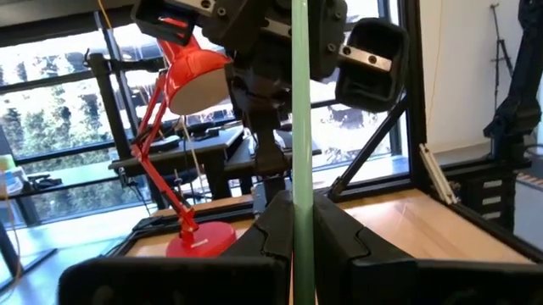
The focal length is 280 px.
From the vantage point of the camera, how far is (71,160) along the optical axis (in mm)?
2957

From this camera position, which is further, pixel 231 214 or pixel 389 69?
pixel 231 214

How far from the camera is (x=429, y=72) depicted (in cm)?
289.8

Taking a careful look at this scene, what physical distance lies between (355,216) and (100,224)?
3178 millimetres

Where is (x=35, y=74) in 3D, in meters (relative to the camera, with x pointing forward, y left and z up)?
(2.766, 2.428, 0.815)

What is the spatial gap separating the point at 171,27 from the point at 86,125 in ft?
10.954

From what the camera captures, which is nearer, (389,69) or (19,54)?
(389,69)

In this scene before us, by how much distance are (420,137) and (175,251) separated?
0.606 m

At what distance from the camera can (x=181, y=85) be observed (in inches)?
14.82

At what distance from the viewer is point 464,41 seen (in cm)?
284.3

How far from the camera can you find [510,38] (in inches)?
113.11

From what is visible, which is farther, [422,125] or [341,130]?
[341,130]

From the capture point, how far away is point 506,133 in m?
0.661

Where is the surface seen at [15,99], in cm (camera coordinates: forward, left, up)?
(280.2, 265.8, 57.1)

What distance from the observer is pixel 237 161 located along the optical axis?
101.5cm

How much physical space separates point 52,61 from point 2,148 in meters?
1.055

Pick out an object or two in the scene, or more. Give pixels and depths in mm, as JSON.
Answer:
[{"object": "thin pale-green pen", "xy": [302, 135], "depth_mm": 101}]

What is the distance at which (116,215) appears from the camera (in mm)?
3104
